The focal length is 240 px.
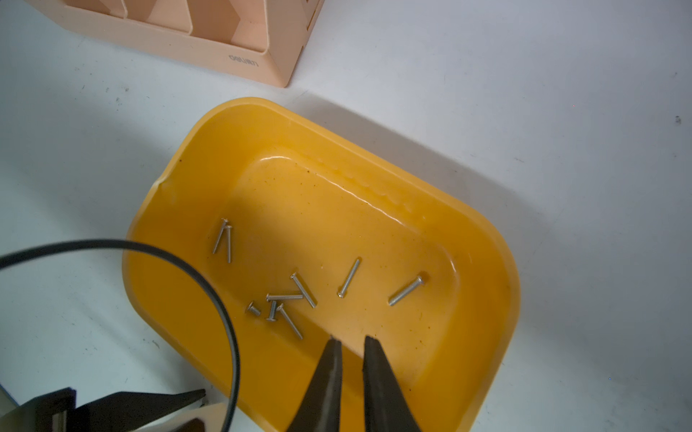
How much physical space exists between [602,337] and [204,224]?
34.0 centimetres

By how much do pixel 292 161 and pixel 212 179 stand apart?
76 millimetres

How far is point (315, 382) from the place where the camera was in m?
0.072

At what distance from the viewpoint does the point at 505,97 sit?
22.2 centimetres

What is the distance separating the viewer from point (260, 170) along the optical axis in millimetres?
237

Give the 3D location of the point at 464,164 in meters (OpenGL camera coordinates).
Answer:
(0.105, 0.042, -0.216)

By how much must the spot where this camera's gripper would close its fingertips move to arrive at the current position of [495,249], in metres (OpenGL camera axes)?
(0.086, 0.032, -0.046)

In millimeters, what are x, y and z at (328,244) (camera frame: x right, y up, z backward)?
(-16, -25, -216)

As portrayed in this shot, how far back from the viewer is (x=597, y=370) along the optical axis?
179 mm

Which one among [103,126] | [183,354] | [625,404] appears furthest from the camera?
[103,126]

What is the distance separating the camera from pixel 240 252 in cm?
22.5

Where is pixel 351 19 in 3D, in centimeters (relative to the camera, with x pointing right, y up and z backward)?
(0.5, 19.4, -25.8)

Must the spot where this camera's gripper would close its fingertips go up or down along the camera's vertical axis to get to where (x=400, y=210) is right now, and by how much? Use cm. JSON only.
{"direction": "up", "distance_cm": 5.4}

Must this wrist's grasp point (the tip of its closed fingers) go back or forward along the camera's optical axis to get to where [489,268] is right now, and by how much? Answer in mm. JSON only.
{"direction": "forward", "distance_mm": 59}

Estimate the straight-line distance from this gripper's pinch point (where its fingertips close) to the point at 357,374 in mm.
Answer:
121

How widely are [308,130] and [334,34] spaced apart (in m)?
0.152

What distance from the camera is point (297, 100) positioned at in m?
0.249

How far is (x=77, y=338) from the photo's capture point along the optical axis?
0.234 metres

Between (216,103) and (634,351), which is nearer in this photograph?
(634,351)

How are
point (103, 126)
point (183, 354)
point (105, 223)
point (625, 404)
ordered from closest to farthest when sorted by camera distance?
1. point (183, 354)
2. point (625, 404)
3. point (105, 223)
4. point (103, 126)

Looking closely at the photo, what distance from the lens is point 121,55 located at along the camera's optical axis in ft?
0.952

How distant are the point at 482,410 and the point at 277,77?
318 millimetres

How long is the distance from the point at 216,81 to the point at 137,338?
0.828 feet

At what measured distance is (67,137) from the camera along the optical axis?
0.280 m

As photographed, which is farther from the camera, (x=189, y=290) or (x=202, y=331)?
(x=189, y=290)

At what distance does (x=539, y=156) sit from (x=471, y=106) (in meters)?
0.071
